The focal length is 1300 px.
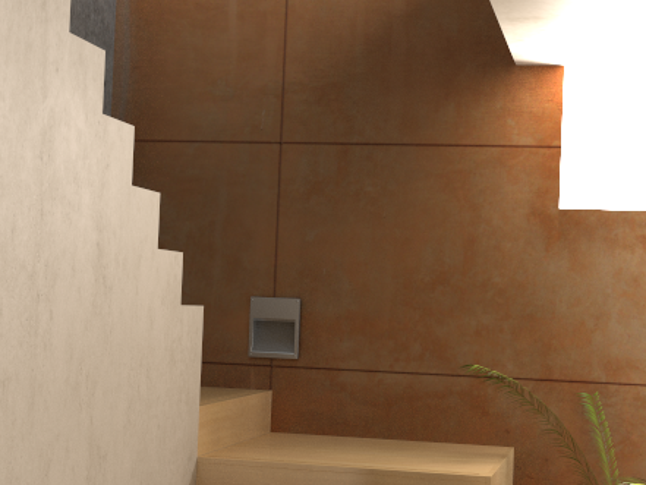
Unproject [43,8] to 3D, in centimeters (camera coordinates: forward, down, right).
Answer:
(332, -59, -71)

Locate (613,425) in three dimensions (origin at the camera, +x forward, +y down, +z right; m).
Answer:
(5.29, 0.75, 1.19)

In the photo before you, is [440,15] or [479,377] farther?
[440,15]

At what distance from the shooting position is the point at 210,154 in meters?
5.74

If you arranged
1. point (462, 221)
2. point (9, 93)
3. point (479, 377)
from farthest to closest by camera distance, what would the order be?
1. point (462, 221)
2. point (479, 377)
3. point (9, 93)

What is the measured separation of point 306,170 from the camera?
5639 millimetres

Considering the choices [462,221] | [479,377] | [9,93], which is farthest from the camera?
[462,221]

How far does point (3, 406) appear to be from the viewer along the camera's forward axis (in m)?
3.17

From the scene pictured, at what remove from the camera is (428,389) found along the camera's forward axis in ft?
17.9

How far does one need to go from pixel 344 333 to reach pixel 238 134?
39.2 inches

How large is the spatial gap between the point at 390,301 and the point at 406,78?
0.96 metres

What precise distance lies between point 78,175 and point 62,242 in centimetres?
21

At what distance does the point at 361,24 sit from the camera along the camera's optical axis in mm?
5622

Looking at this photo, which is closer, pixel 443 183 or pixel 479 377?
pixel 479 377

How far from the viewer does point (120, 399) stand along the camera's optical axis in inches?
154

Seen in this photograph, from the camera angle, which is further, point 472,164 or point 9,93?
point 472,164

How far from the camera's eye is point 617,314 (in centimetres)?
531

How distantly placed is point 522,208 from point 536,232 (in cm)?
12

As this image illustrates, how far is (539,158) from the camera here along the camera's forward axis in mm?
5422

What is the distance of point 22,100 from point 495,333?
2.74m

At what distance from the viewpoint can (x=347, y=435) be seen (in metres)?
5.54

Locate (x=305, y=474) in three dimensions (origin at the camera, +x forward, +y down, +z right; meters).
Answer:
(4.55, 0.81, -0.06)

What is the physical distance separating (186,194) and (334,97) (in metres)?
0.78
